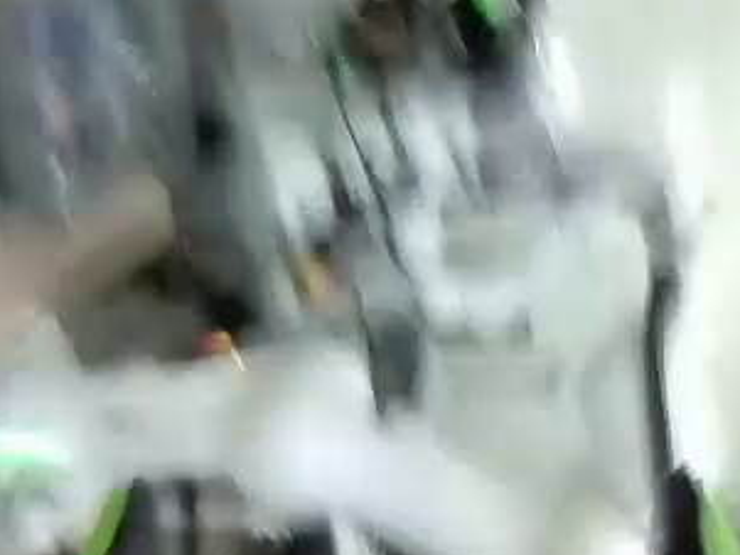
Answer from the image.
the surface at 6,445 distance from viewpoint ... 35.7 in.
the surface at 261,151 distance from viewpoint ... 77.8 in.
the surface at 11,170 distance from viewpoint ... 26.7 in.
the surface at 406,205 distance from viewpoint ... 79.5 in.
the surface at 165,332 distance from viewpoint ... 85.7 in.
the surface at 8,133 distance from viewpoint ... 26.2 in.
